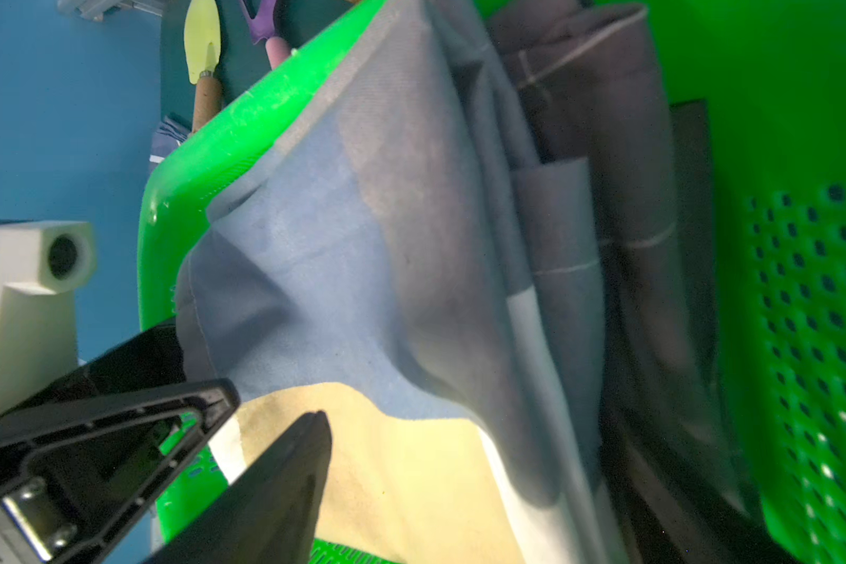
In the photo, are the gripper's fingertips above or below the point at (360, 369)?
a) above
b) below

b

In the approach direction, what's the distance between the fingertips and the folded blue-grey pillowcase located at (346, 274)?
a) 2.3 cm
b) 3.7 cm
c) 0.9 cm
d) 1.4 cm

b

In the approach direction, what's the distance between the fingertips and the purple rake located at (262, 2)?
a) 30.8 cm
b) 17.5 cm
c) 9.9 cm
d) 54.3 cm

a

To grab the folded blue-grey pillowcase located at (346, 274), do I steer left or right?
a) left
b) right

a

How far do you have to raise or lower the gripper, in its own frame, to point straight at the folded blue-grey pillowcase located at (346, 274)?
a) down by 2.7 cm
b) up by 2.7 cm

b

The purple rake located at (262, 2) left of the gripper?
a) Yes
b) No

a

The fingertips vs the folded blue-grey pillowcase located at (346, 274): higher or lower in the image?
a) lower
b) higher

a

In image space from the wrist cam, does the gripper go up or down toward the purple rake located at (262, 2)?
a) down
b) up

b

